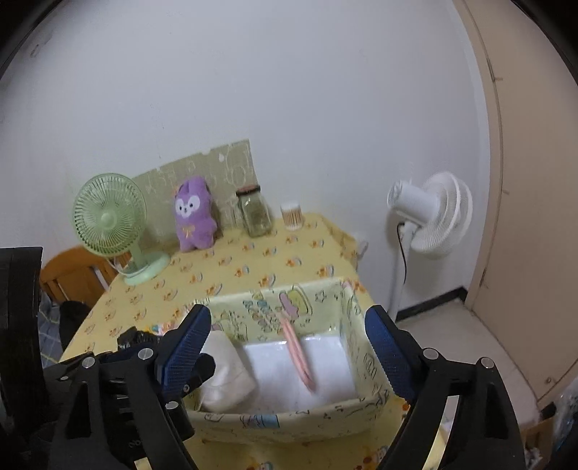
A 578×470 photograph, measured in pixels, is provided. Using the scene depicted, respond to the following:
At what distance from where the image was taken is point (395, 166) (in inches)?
27.39

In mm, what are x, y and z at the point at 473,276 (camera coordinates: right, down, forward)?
(1050, 161, 922)

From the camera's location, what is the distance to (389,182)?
0.72 metres

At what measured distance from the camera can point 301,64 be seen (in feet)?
1.71

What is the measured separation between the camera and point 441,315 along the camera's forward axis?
102.0 cm

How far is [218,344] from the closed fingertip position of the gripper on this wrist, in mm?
151

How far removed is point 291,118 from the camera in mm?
606

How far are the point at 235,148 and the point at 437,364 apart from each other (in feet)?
2.31

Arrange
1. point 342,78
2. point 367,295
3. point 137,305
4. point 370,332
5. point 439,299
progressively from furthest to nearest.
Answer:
point 439,299, point 342,78, point 137,305, point 367,295, point 370,332

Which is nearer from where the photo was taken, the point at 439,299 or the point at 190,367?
the point at 190,367

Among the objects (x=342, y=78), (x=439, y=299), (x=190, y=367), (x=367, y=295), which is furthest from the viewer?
(x=439, y=299)

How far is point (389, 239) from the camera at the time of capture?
0.82 m

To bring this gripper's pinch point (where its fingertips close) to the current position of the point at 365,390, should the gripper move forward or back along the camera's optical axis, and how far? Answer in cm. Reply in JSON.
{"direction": "forward", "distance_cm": 3.7}

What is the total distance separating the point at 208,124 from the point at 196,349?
0.69 metres

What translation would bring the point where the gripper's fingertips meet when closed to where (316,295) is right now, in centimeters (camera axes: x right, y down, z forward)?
(3.3, 1.9, 12.4)

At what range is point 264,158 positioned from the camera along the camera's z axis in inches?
25.82

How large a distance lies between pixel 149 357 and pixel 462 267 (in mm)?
1370

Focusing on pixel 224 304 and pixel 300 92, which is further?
pixel 300 92

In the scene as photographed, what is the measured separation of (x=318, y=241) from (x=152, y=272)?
1.553 feet

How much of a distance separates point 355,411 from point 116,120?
947 mm

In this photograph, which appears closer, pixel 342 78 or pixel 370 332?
pixel 370 332

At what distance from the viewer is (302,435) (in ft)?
0.45

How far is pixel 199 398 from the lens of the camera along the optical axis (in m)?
0.18

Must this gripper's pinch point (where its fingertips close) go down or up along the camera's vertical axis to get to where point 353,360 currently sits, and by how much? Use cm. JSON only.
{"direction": "down", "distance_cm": 8.2}

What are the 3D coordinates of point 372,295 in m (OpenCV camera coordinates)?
(0.391, 0.217, 0.948)

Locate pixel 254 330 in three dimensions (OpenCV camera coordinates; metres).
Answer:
(-0.043, 0.107, 0.272)

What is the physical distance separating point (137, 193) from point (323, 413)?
0.57 meters
